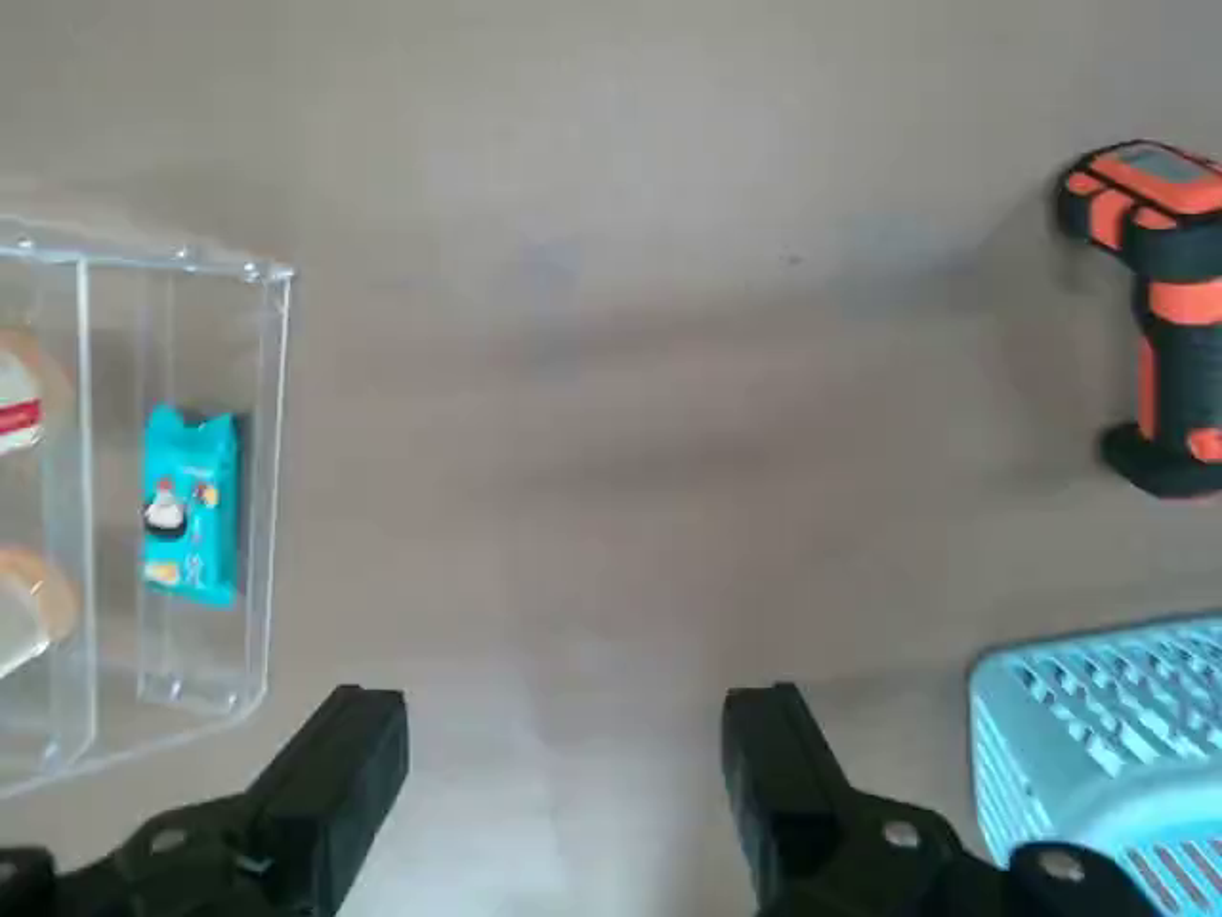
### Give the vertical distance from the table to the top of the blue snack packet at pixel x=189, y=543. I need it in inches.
It reaches 1.4 inches.

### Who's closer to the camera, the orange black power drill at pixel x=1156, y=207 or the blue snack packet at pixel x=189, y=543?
The orange black power drill is the nearer one.

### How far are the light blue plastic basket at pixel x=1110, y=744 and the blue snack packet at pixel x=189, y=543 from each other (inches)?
The distance is about 21.5 inches.

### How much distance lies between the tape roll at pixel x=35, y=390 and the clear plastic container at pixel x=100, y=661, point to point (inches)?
About 10.0 inches, straight-line.

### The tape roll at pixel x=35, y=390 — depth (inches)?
Close to 14.7 inches.

